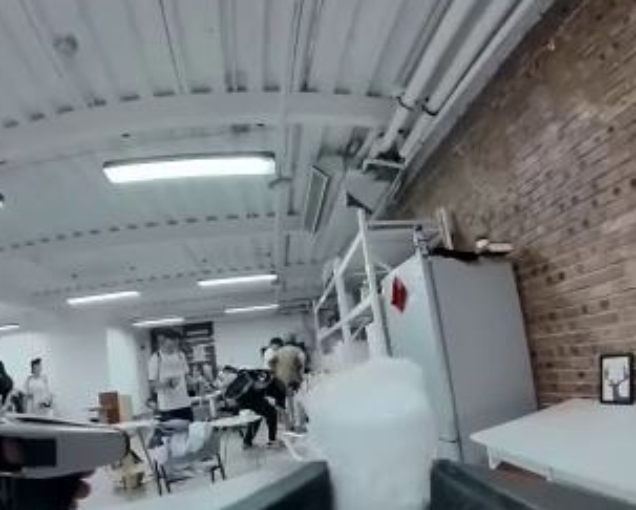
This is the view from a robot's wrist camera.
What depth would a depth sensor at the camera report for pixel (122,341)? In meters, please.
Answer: Approximately 5.35 m
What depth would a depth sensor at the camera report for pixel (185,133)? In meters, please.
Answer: Approximately 2.44 m
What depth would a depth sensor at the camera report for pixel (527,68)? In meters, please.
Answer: Approximately 1.33 m
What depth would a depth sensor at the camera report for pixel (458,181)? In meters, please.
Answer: Approximately 2.02 m
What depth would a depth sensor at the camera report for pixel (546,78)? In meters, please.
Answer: Approximately 1.22 m
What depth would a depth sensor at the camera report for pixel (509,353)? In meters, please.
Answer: Approximately 1.28 m
